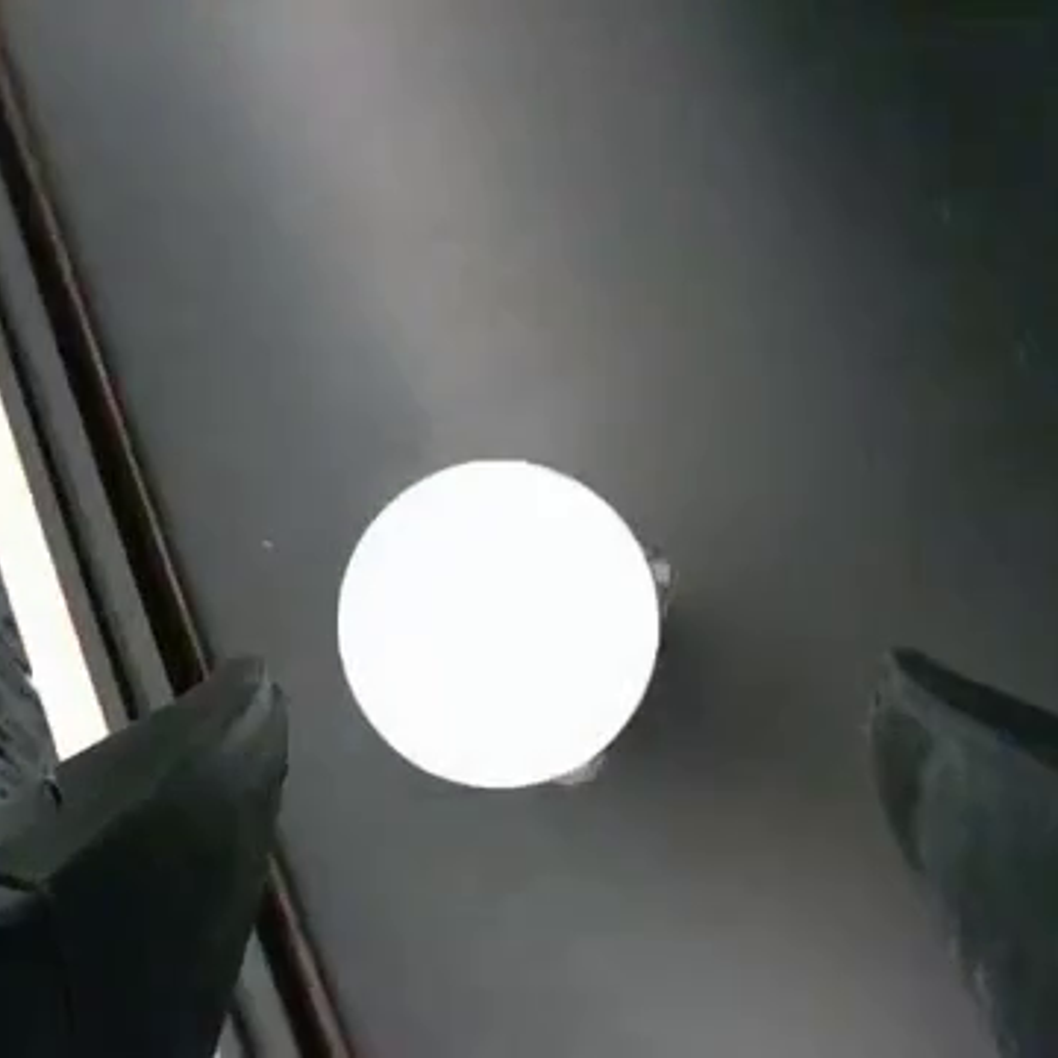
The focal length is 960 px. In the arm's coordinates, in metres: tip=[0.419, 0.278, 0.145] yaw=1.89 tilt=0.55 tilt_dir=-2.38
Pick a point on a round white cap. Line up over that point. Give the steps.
Round white cap: at (498, 624)
Spot straight below the gripper: (602, 701)
Offset right in the picture: about -0.013 m
Offset up in the picture: about 0.011 m
Picture right, in the arm's axes = (cos(yaw), sin(yaw)) = (cos(1.89), sin(1.89)) = (-0.314, 0.949)
Picture up, in the arm's axes = (-sin(yaw), cos(yaw)) = (-0.949, -0.314)
Move = offset right * picture right + offset up * picture up = -0.013 * (-0.314, 0.949) + 0.011 * (-0.949, -0.314) = (-0.006, -0.016) m
Goal = tip + move = (0.419, 0.278) + (-0.006, -0.016) = (0.413, 0.262) m
Distance to move = sqrt((-0.006)^2 + (-0.016)^2) = 0.017 m
Already lined up (within 0.02 m)? 0.017 < 0.02, so yes
